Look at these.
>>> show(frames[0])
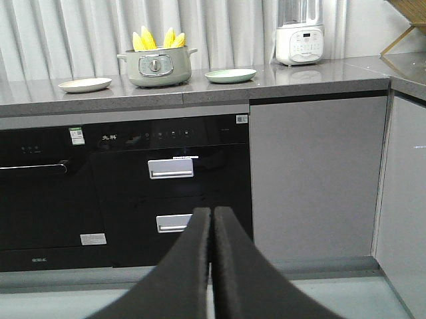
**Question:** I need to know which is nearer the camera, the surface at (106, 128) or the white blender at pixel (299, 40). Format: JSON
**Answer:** {"result": "surface at (106, 128)"}

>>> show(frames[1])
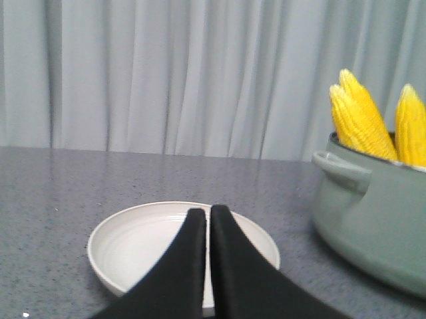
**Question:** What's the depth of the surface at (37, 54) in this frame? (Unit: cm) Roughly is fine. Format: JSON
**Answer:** {"result_cm": 69}

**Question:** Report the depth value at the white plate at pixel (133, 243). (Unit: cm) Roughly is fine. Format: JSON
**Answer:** {"result_cm": 37}

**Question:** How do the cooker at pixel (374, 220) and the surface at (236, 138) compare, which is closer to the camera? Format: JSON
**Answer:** {"result": "cooker at pixel (374, 220)"}

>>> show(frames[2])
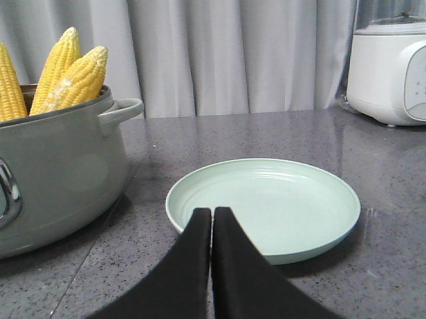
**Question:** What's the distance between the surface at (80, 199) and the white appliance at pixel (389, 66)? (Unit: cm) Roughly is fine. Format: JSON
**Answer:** {"result_cm": 53}

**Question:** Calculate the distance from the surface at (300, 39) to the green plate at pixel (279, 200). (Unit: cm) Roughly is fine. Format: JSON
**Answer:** {"result_cm": 48}

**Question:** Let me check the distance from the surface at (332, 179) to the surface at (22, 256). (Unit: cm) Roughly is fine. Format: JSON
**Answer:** {"result_cm": 33}

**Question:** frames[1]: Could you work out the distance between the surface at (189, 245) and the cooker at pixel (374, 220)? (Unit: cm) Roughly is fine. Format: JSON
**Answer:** {"result_cm": 31}

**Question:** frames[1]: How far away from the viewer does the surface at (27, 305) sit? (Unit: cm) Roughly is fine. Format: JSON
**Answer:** {"result_cm": 28}

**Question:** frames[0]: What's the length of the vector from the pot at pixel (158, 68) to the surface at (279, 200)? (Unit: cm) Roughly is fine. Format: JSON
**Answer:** {"result_cm": 66}

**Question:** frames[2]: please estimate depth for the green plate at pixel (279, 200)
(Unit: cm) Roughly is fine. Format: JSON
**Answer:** {"result_cm": 38}

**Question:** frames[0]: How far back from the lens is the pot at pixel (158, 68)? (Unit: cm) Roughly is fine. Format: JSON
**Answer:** {"result_cm": 116}

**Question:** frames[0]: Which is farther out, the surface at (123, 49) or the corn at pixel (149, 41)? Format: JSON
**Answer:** {"result": "surface at (123, 49)"}

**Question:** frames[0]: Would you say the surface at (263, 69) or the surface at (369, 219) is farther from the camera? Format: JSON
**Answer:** {"result": "surface at (263, 69)"}

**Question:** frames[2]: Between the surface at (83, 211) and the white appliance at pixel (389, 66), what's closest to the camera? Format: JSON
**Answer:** {"result": "surface at (83, 211)"}

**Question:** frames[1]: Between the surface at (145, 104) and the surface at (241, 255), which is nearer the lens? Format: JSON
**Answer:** {"result": "surface at (241, 255)"}

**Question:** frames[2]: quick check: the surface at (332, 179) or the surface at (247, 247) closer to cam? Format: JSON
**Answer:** {"result": "surface at (247, 247)"}

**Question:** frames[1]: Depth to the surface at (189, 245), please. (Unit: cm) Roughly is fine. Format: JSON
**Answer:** {"result_cm": 9}

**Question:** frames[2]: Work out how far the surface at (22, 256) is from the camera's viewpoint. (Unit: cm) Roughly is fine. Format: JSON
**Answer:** {"result_cm": 32}

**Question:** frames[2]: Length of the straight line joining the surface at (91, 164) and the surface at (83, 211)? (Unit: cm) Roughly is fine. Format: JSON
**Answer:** {"result_cm": 5}

